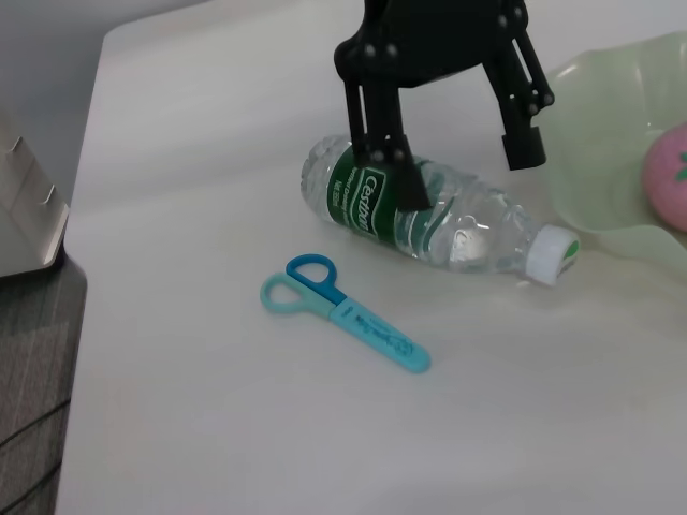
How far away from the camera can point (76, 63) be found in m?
0.80

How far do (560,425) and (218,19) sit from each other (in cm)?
59.4

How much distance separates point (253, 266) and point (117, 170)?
191 millimetres

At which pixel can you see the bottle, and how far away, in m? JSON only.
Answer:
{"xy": [430, 214], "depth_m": 0.378}

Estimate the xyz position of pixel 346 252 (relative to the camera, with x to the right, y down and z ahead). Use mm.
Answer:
(-3, -4, 434)

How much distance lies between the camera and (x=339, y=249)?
0.44 m

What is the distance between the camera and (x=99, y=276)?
0.46 m

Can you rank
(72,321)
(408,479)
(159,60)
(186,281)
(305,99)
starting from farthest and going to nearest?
(72,321), (159,60), (305,99), (186,281), (408,479)

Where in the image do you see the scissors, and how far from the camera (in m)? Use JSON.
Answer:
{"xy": [345, 311], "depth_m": 0.387}

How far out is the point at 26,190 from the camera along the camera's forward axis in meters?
1.60

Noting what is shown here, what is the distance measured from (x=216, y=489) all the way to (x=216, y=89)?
40.8cm

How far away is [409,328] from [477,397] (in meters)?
0.06

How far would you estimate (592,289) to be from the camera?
37.6 centimetres

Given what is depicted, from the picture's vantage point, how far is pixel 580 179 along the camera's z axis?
0.43 meters

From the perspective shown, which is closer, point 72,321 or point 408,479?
point 408,479

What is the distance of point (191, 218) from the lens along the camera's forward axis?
19.24 inches

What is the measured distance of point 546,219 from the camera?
1.386ft

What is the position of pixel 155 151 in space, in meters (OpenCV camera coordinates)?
(-0.168, -0.092, 0.563)

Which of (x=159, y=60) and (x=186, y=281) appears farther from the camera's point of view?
(x=159, y=60)
